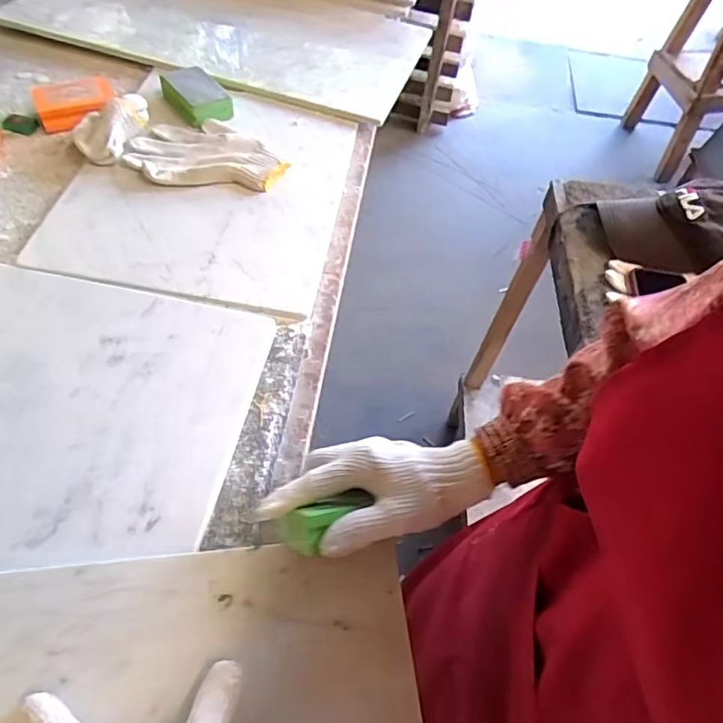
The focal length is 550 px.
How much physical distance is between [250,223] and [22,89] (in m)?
0.441

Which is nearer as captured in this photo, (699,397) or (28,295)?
(699,397)

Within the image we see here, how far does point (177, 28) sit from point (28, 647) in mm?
879

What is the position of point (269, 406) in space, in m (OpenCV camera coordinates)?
(-0.084, 0.042, 0.509)

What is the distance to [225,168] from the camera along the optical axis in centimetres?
67.3

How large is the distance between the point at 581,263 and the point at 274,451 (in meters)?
0.511

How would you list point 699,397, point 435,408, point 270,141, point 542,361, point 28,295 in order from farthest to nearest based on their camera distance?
point 542,361
point 435,408
point 270,141
point 28,295
point 699,397

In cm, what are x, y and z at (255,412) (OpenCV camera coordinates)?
(-9.6, 4.7, 50.3)

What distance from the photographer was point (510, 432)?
15.80 inches

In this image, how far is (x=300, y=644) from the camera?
37.8 cm

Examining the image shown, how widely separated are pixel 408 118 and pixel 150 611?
2308 millimetres

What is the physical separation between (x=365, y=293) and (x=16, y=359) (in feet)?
4.270

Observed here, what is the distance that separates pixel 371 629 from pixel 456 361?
131.3 cm

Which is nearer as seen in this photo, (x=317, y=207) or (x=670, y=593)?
(x=670, y=593)

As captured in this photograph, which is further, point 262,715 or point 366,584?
point 366,584

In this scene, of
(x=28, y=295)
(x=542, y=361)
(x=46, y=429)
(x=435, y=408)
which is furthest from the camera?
(x=542, y=361)

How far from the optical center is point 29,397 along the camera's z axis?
479 millimetres

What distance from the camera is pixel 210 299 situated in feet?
1.851

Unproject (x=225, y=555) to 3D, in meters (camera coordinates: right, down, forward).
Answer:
(-0.100, 0.143, 0.407)

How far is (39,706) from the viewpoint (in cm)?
33.3

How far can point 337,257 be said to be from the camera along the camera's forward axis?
64.1 cm

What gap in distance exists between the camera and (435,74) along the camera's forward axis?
218.9 centimetres

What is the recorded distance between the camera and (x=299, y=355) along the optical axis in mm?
550
